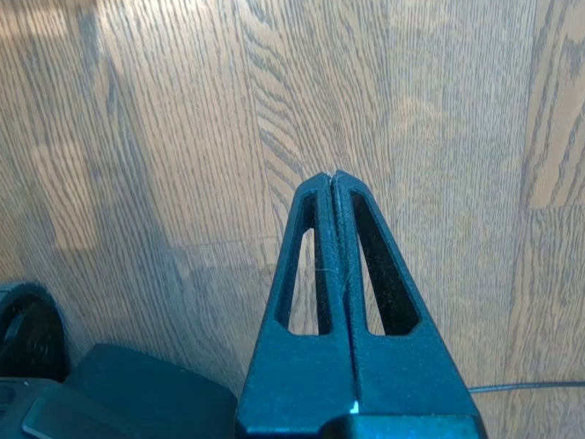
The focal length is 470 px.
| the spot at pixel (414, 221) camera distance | 19 inches |
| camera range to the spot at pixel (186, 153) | 18 inches |
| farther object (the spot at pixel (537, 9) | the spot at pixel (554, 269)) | the spot at pixel (554, 269) |
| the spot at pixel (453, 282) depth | 20 inches |
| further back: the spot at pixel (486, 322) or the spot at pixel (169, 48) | the spot at pixel (486, 322) |
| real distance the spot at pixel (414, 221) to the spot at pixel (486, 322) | 6 inches |
